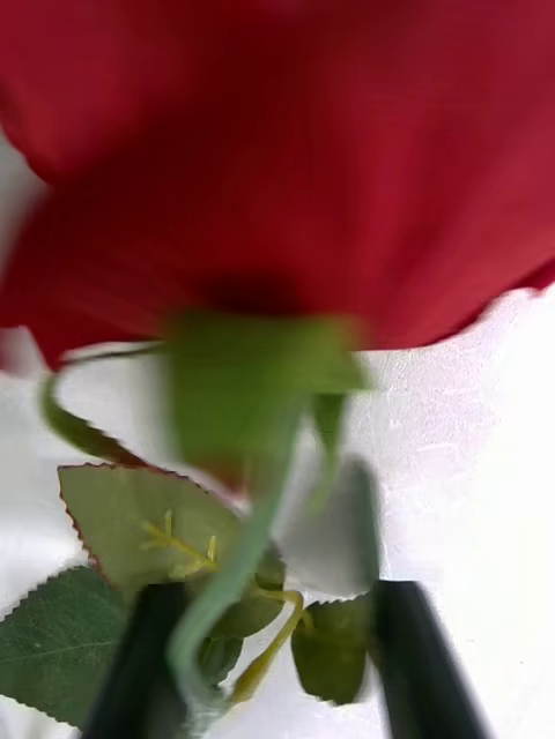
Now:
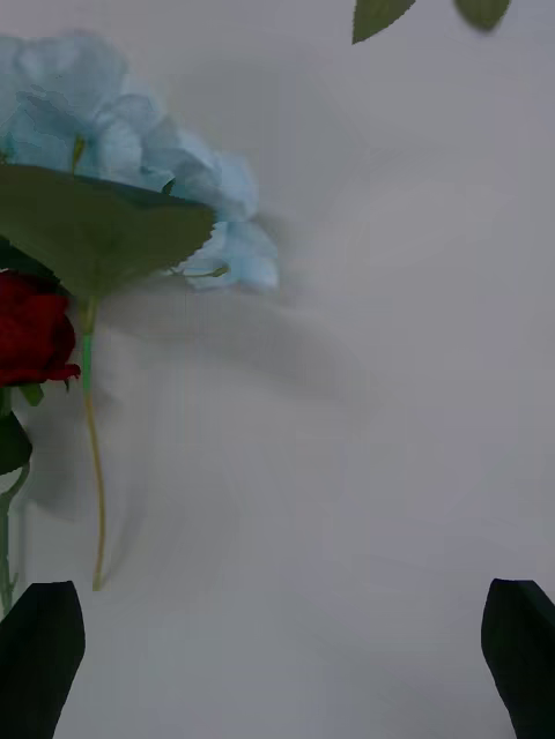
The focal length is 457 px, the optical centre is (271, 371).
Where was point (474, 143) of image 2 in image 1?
out of view
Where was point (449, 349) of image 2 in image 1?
out of view
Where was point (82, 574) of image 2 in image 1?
out of view
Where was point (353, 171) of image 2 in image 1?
out of view
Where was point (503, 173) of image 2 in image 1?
out of view
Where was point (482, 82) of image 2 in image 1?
out of view
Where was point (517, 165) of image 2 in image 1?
out of view
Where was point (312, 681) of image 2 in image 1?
out of view
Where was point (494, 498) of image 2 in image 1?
out of view
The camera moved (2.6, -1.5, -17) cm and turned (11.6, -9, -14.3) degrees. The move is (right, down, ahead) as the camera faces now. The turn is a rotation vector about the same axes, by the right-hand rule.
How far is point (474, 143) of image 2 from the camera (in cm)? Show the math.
In image 1: out of view, so can't triangulate
Estimated depth ~ 23.1 cm
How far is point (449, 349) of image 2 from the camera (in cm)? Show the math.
In image 1: out of view, so can't triangulate
Estimated depth ~ 24.1 cm
